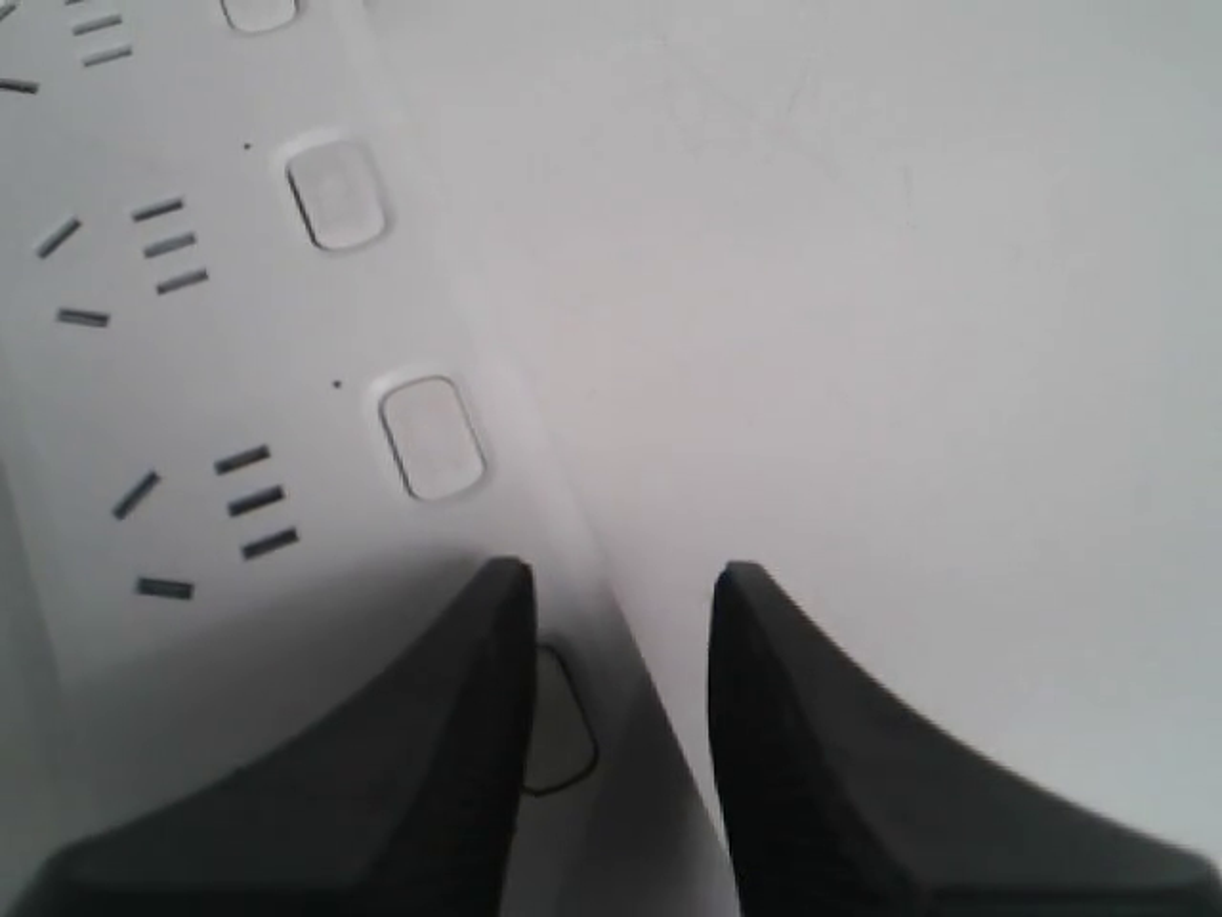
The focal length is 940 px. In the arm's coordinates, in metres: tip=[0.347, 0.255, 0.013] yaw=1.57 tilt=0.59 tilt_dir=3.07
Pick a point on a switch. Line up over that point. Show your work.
Switch: at (560, 723)
Where the gripper would land: (618, 683)
Offset right in the image ≈ -0.008 m
Offset up in the image ≈ -0.005 m
Image right, in the arm's axes = (cos(yaw), sin(yaw)) = (cos(1.57), sin(1.57)) = (0.001, 1.000)
Image up, in the arm's axes = (-sin(yaw), cos(yaw)) = (-1.000, 0.001)
Move = offset right × image right + offset up × image up = -0.008 × (0.001, 1.000) + (-0.005) × (-1.000, 0.001) = (0.005, -0.008) m
New position = tip + move = (0.347, 0.255) + (0.005, -0.008) = (0.352, 0.247) m
Length of the move = √(0.005² + (-0.008)²) = 0.009 m
Lined up before the move (within 0.02 m)? 0.009 < 0.02, so yes
